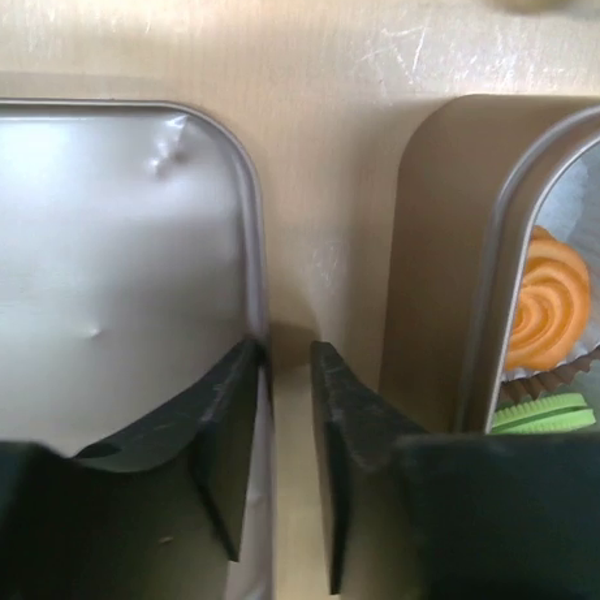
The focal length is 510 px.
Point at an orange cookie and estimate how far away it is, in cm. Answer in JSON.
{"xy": [555, 294], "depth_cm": 13.0}
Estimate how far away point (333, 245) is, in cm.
14.3
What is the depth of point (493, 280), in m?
0.093
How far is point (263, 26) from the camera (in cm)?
12.0
